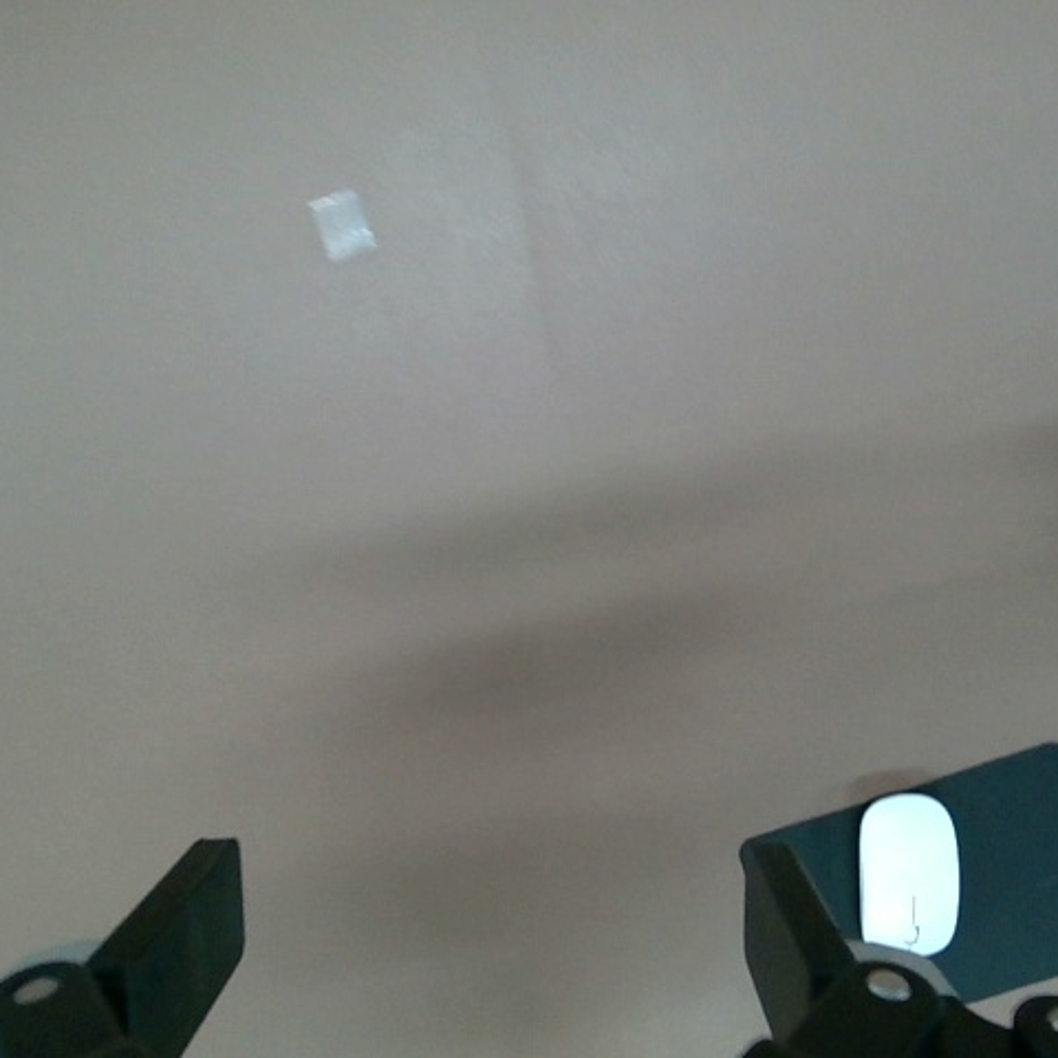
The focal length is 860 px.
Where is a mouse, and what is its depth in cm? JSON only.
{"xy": [907, 827], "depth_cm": 50.2}
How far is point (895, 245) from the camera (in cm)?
44.3
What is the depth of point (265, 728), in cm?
49.6
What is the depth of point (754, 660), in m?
0.49
